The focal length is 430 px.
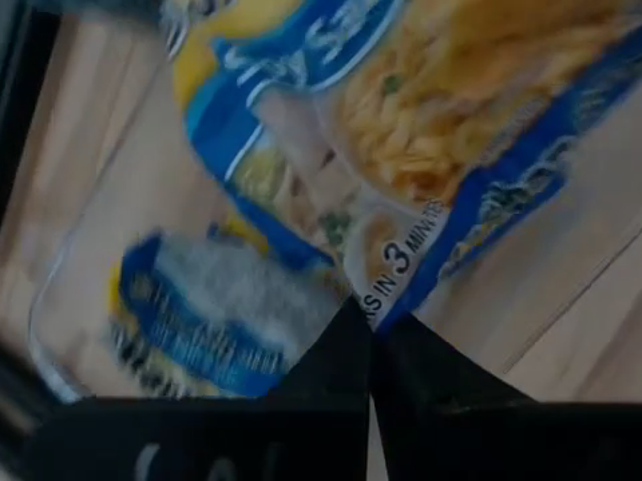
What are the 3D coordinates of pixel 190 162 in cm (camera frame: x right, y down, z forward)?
(-7.7, -4.6, 26.0)

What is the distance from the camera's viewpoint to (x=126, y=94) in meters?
0.277

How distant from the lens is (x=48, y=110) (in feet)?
0.968

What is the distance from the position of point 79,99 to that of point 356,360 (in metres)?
0.293

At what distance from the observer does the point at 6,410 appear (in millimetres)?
305

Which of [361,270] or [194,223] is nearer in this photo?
[361,270]

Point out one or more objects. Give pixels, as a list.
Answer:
- crinkly blue-and-yellow noodle packet [466,120]

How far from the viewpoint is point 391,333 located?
0.269 feet

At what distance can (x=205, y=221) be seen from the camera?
0.257 metres

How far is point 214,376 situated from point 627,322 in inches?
7.38

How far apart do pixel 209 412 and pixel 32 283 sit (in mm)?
331

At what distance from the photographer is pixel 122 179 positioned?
27.8 cm

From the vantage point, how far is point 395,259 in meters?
0.093

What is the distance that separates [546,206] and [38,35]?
0.335 metres

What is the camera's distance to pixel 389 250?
9.4 centimetres

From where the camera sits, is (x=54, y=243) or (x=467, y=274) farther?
(x=54, y=243)

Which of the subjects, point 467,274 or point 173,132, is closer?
point 467,274

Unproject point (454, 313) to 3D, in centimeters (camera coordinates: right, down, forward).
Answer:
(6.9, 3.8, 22.1)
